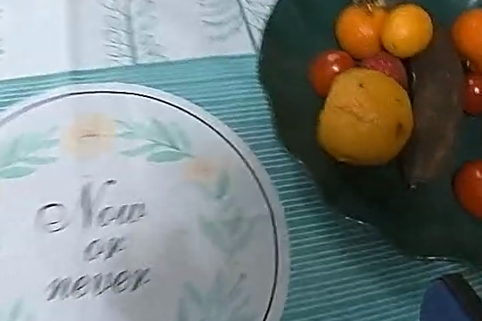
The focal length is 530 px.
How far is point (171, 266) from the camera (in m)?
0.26
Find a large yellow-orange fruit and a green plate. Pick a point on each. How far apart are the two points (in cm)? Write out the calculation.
Large yellow-orange fruit: at (365, 116), depth: about 26.1 cm
Green plate: at (423, 221), depth: about 27.2 cm
Offset across the image: about 7.0 cm
Depth offset = 27.2 - 26.1 = 1.1 cm
Distance = sqrt(offset across the image^2 + depth offset^2) = sqrt(7.0^2 + 1.1^2) = 7.1 cm
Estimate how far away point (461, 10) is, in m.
0.36
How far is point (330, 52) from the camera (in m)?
0.31
